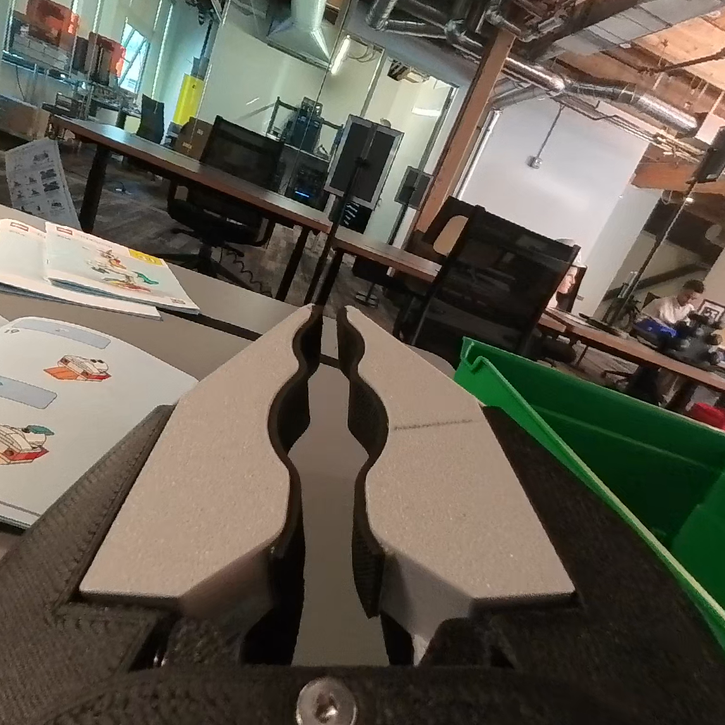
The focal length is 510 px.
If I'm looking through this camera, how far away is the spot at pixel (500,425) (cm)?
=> The depth is 9.4 centimeters.
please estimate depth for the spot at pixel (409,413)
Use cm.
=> About 9.5 centimeters from the camera.
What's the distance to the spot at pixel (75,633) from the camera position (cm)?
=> 5.9 centimeters, roughly.
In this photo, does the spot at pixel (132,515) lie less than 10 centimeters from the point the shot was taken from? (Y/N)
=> Y
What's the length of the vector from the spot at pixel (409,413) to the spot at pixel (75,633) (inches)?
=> The distance is about 2.4 inches.
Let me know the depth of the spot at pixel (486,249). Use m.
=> I'd estimate 1.971 meters.
